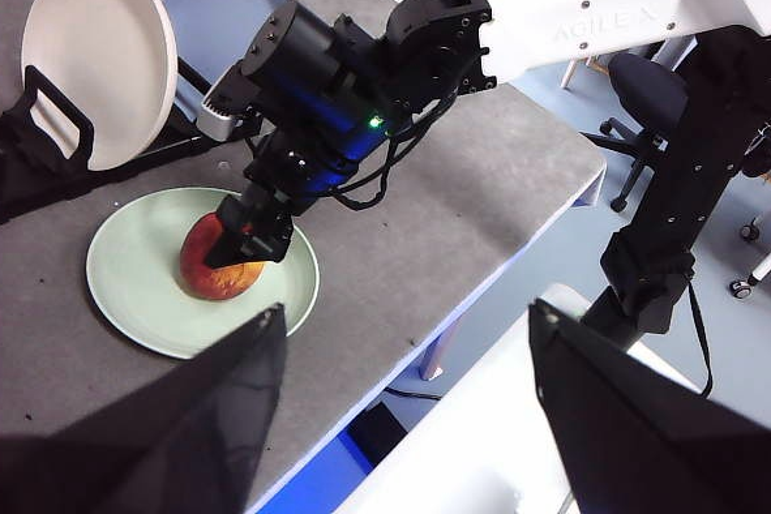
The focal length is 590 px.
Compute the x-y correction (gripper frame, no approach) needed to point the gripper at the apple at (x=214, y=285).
16.8 cm to the left, 17.7 cm down.

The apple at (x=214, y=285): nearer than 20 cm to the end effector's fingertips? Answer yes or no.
No.

